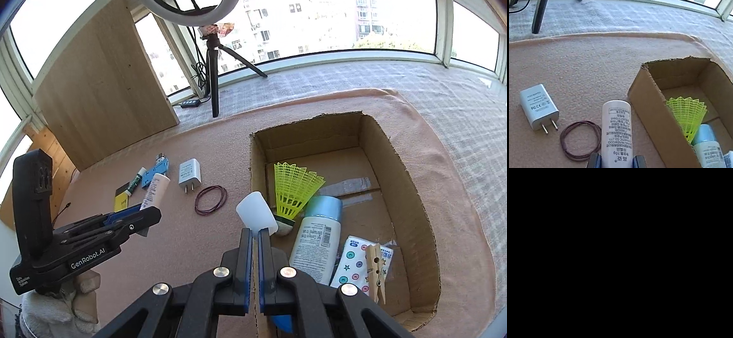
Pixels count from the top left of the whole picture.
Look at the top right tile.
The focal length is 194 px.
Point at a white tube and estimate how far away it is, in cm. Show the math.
Location: (616, 138)
Edges: (601, 156), (633, 155)
Size in pixels = sqrt((633 - 601)**2 + (156 - 155)**2) = 32 px
Real size ~ 2.0 cm
Depth = focal length * real size / size in pixels = 194 * 2.0 / 32 = 12.1 cm
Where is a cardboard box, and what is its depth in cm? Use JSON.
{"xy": [649, 101], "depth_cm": 23.9}
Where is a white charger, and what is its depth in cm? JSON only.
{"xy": [539, 107], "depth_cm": 21.0}
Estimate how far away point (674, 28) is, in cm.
50.0
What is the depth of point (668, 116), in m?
0.211
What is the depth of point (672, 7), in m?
0.609
